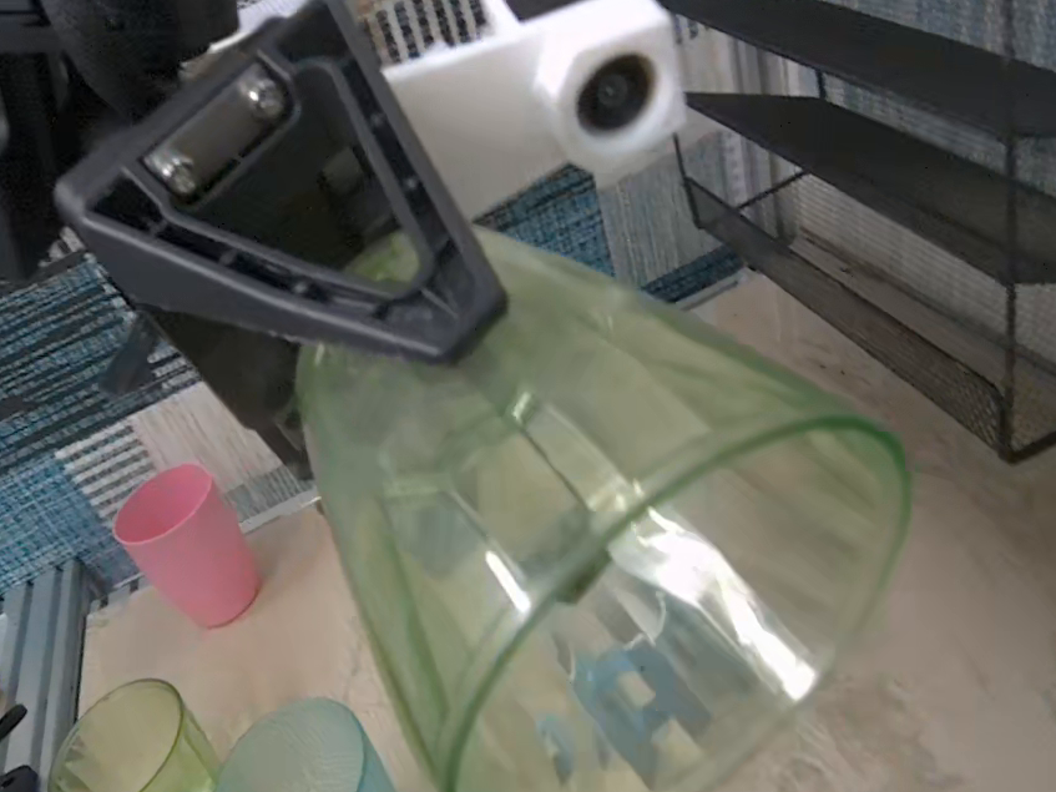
Does the peach-pink cup fit in 6 cm of space side to side?
Answer: no
How long does the peach-pink cup measure from end to end, in centimetres?
Answer: 12.1 cm
The rack at <1039, 8> from the peach-pink cup at <175, 528>, distance, in centimetres?
Answer: 62.0 cm
